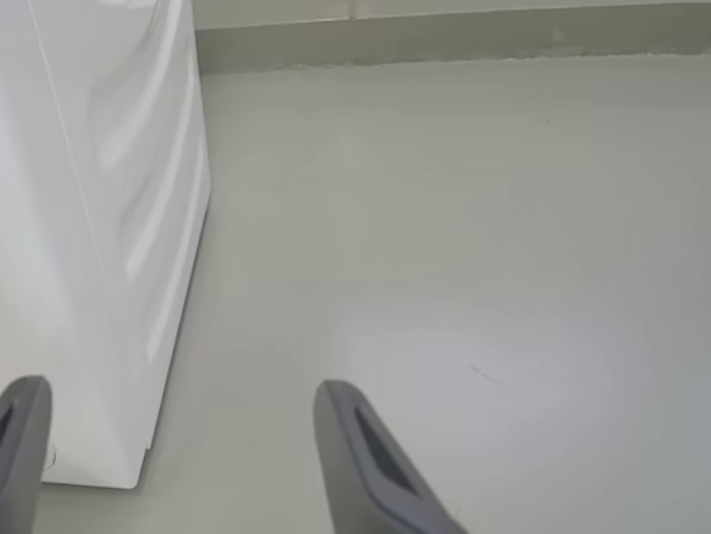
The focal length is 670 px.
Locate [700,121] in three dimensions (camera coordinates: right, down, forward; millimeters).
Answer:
(375, -163, 881)

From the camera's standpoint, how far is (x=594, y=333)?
63.5cm

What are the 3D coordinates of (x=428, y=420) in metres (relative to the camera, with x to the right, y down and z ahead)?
(0.054, 0.120, 0.557)

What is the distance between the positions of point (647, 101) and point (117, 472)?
761 millimetres

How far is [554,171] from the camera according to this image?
807 mm

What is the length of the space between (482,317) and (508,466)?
0.15 m

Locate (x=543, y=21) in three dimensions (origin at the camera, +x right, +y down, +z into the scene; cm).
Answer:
(23.3, -31.8, 97.0)

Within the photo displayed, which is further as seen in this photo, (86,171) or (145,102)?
(145,102)

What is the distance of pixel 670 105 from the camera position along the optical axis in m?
0.91

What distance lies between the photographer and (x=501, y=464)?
1.754 ft

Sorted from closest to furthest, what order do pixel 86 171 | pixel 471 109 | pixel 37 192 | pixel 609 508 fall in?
1. pixel 37 192
2. pixel 86 171
3. pixel 609 508
4. pixel 471 109

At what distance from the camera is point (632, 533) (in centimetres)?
50.2

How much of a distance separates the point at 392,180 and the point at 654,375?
326 mm

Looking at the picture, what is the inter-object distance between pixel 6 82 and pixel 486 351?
1.516 feet

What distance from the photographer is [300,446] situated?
53.1 cm

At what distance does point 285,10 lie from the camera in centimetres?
96.8

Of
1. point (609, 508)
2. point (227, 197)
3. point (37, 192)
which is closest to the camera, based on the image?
point (37, 192)

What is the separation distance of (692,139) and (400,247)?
1.208 ft

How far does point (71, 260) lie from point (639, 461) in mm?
429

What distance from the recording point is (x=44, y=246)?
30.6cm

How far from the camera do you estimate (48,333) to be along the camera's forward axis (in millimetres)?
350

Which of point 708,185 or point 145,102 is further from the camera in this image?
point 708,185

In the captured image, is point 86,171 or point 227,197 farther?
point 227,197
